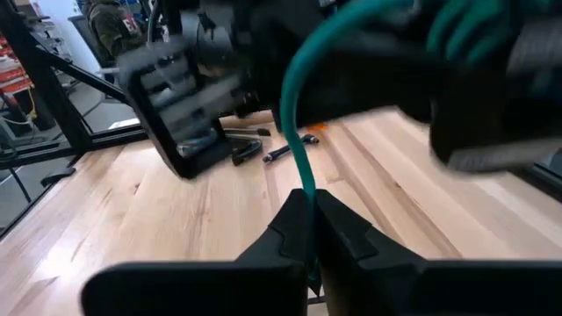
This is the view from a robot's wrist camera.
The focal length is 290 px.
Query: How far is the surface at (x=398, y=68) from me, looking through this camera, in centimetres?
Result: I'd estimate 10.3 centimetres.
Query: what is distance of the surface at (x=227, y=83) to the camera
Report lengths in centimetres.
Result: Somewhere near 12.9 centimetres.
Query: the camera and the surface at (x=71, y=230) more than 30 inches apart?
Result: No
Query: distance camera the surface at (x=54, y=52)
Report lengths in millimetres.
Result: Estimated at 572 millimetres.
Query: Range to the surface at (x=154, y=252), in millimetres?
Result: About 352 millimetres from the camera.
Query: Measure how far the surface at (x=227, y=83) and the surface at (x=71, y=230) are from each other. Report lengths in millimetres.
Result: My estimate is 430 millimetres.
